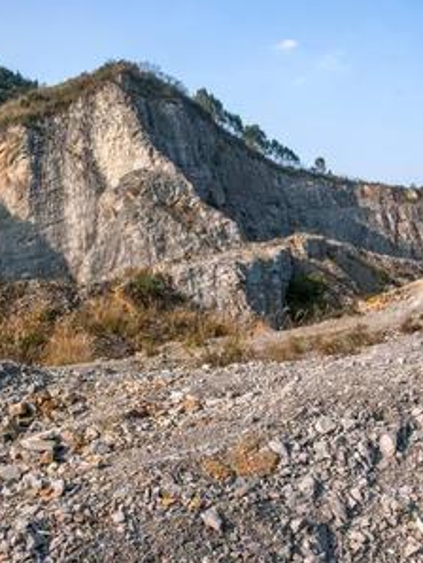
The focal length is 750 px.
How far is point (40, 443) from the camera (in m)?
5.77
